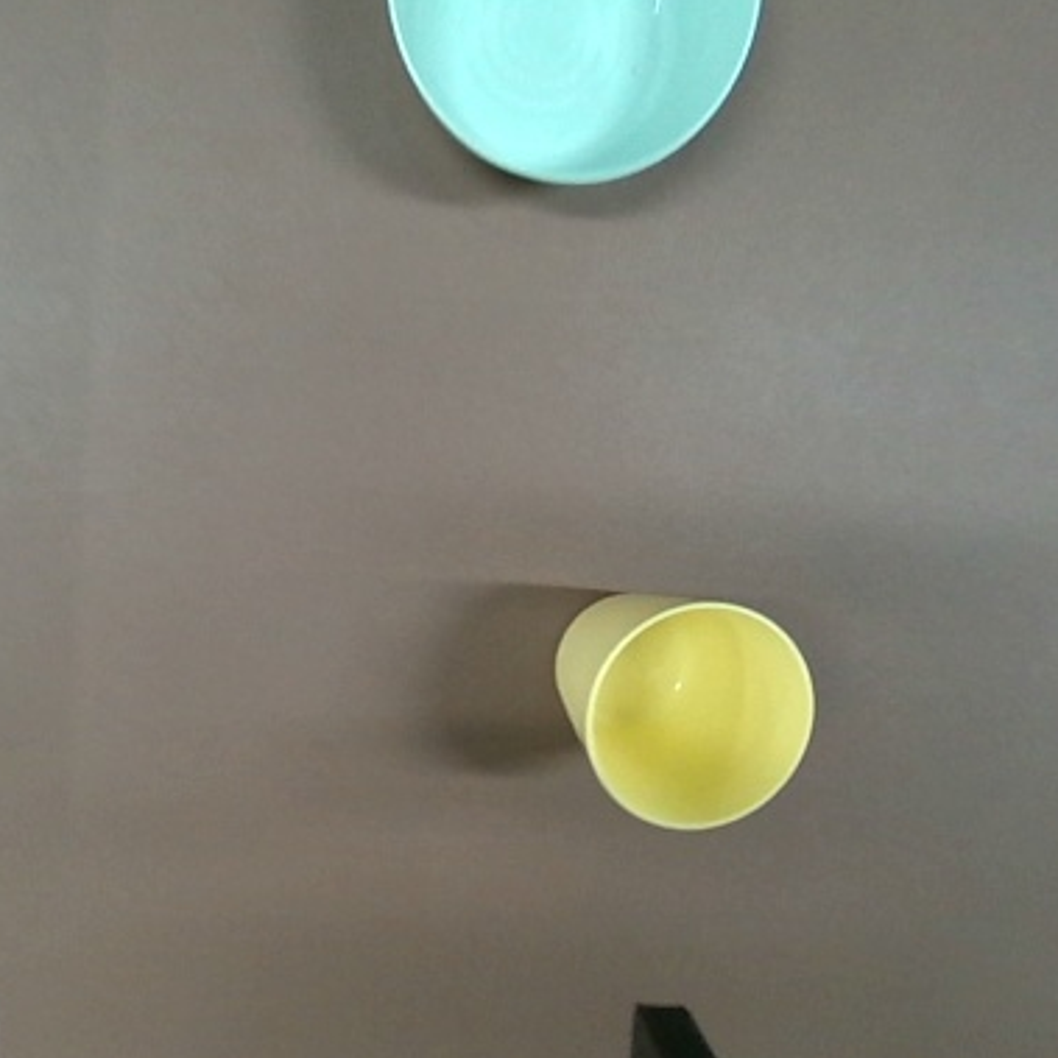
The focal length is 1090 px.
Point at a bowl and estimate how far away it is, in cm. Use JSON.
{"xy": [579, 60], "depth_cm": 38.2}
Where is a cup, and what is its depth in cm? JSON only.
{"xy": [690, 713], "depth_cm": 41.5}
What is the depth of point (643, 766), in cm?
39.8
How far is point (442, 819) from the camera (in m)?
0.43
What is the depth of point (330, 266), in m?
0.39
